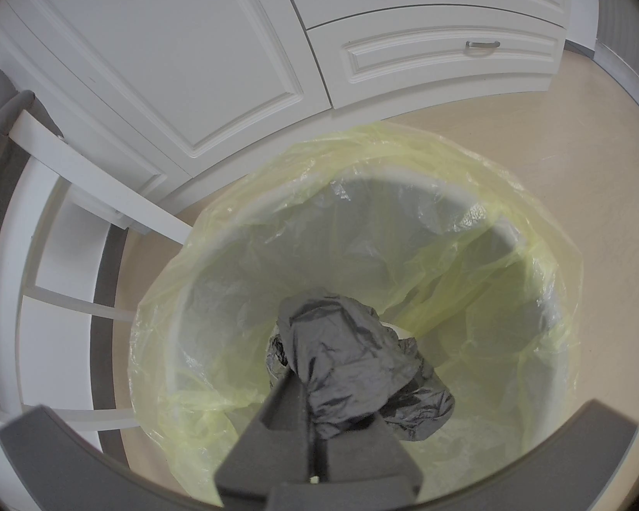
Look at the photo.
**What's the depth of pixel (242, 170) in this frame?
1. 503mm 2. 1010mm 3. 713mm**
1

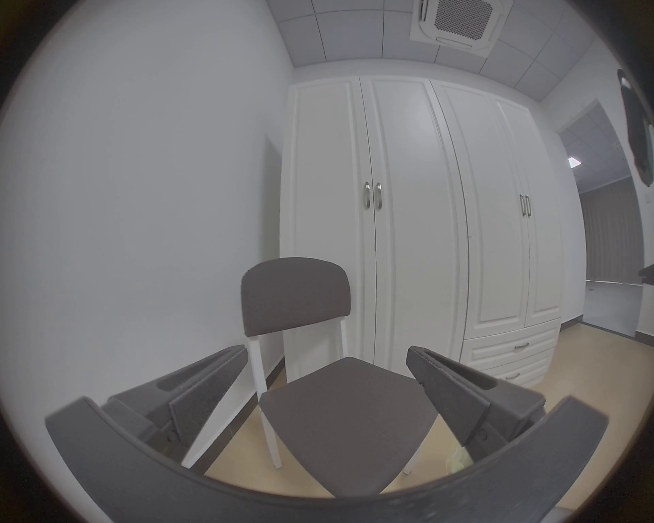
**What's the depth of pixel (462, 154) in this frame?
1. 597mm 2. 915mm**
1

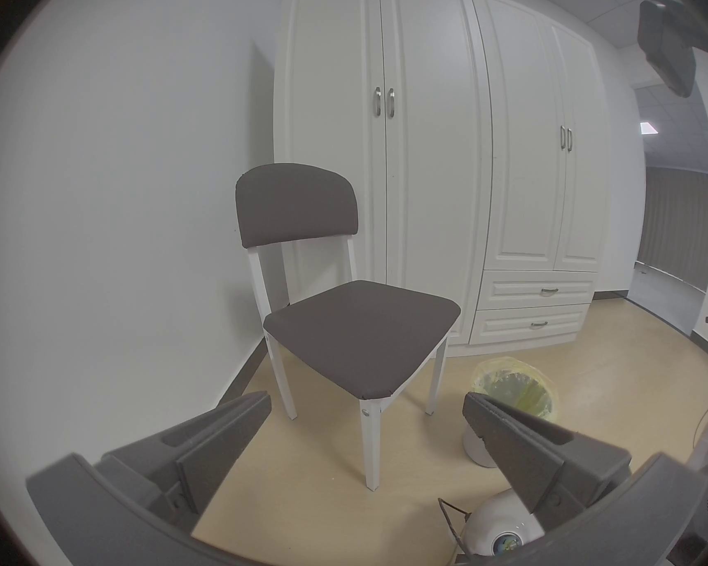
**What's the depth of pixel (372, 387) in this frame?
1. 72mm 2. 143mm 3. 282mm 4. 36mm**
3

